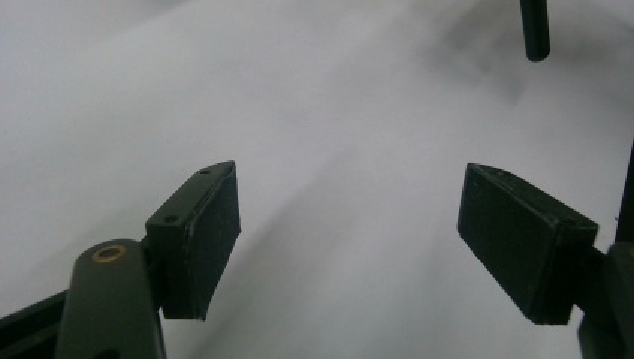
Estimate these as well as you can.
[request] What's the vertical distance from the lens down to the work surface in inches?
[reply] The camera is at 5.4 inches.
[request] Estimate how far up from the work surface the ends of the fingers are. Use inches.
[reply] The tips are 1.6 inches up.
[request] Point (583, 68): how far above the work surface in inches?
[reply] Its height is 0.0 inches.
